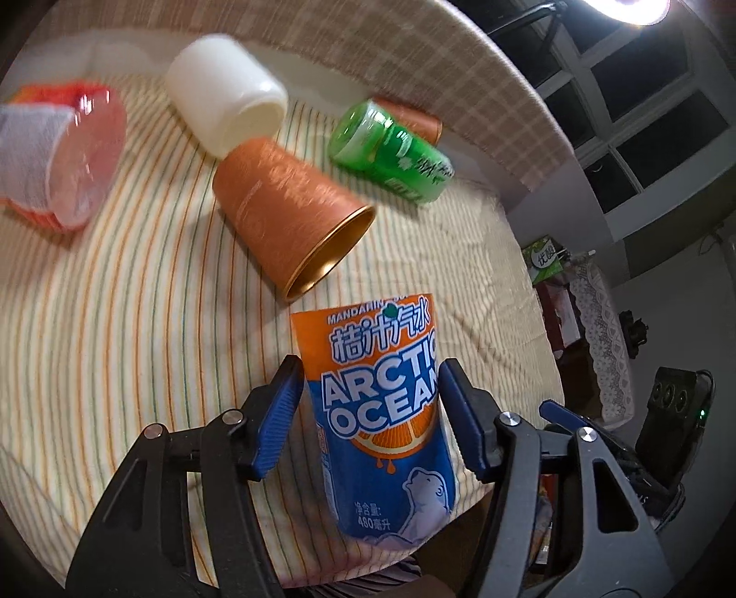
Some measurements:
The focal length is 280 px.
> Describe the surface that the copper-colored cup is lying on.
It is lying on a table covered with a striped cloth.
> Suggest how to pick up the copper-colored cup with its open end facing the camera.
Grip it gently around the outside of its wall so that it isn't dented or sent rolling.
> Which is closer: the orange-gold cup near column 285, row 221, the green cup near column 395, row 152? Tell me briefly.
The closer one is the orange-gold cup.
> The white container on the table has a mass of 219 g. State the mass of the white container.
The white container has a mass of 219 g.
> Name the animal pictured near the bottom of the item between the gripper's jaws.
A white polar bear is pictured there.
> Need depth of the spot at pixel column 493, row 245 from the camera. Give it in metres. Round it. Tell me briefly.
0.37 m, roughly.
